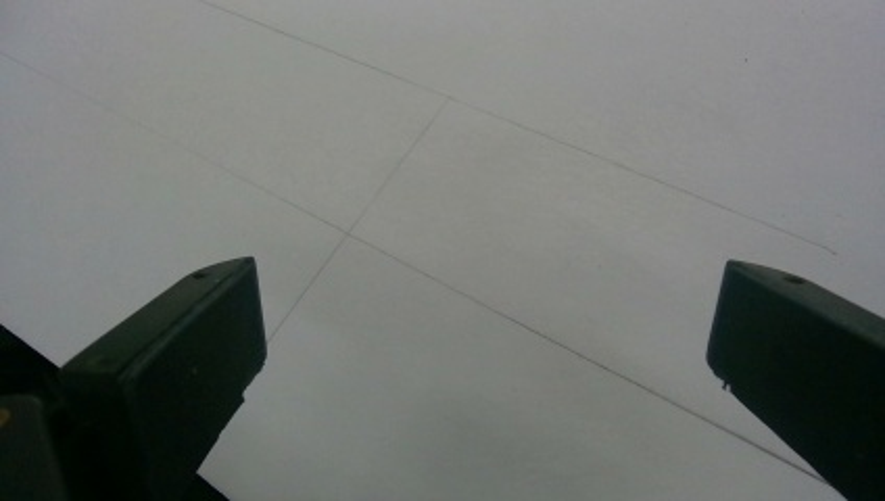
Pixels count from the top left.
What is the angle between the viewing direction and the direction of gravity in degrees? 25
